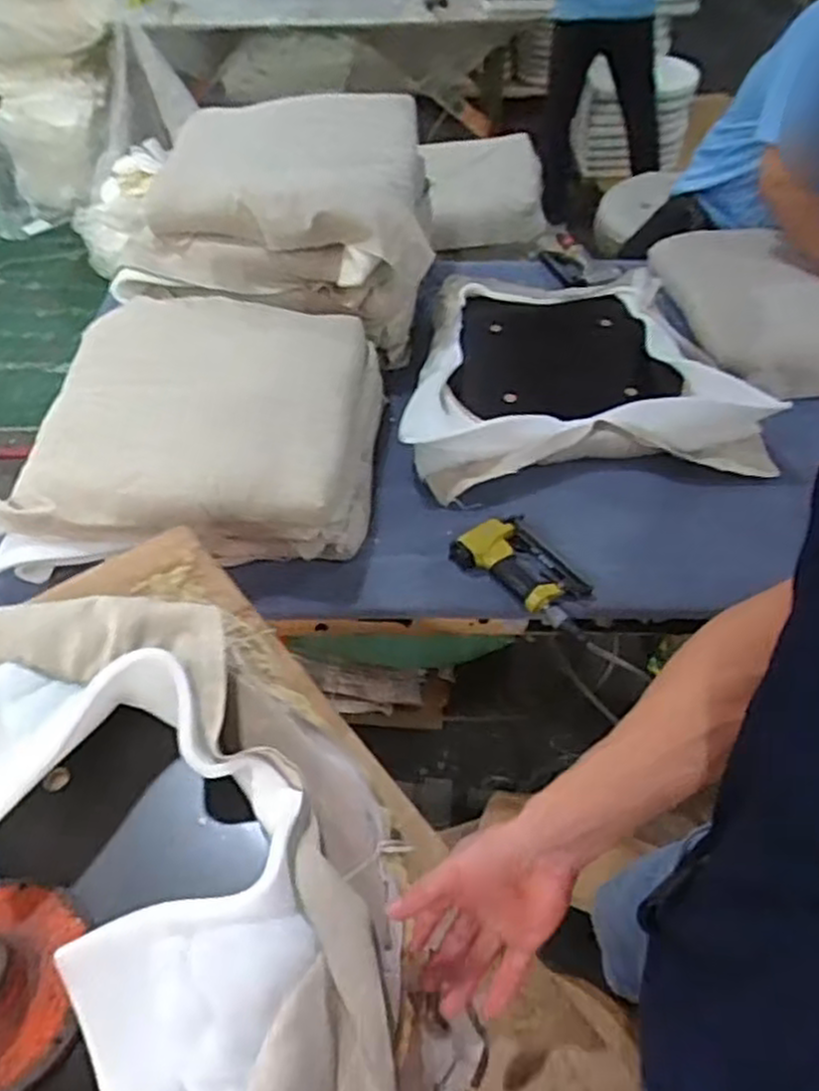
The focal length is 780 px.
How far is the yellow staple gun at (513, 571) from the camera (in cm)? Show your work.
Opposite edges: (459, 535), (570, 622)
Real size ≈ 21.9 cm
Size in the image = sqrt((570 - 459)^2 + (622 - 535)^2) = 141 px
Depth = focal length * real size / size in the image = 780 * 21.9 / 141 = 121.1 cm
